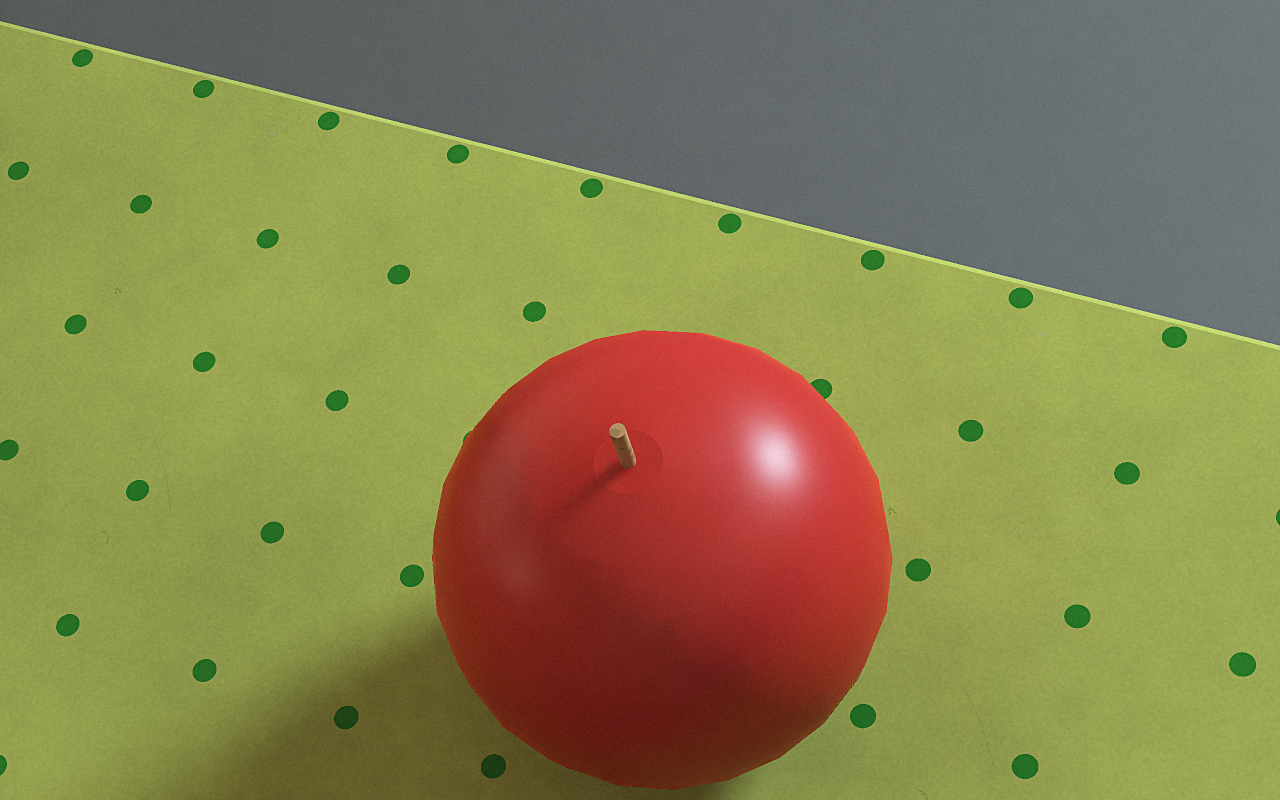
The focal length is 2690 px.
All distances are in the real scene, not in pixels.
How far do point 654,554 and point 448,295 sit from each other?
0.404ft

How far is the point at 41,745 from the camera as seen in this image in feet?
1.584

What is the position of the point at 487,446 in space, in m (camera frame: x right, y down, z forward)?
(-0.024, 0.007, 0.427)

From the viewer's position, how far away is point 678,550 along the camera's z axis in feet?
1.334

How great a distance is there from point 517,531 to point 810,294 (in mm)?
109

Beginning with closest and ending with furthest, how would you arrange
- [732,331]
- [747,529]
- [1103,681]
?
[747,529]
[1103,681]
[732,331]

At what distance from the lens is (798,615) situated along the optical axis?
1.353 feet

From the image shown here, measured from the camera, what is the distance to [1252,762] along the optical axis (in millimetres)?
446

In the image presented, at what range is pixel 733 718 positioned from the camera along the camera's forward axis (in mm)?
416

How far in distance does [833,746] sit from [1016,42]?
38.90 inches

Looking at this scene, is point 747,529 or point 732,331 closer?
point 747,529

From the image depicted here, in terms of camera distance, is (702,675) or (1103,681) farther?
(1103,681)

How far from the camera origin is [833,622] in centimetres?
41.7

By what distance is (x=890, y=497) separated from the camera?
48.0 cm

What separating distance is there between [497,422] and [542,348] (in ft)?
0.257

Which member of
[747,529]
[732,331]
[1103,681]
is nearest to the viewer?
[747,529]

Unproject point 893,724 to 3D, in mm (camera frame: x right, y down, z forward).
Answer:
(43, 55, 459)

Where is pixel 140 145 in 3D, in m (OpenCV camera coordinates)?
(-0.101, -0.051, 0.544)

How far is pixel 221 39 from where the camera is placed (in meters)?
1.486

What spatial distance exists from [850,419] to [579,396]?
0.082 metres

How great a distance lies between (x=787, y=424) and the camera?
420mm

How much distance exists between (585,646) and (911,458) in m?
0.097

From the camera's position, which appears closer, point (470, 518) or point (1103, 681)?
point (470, 518)
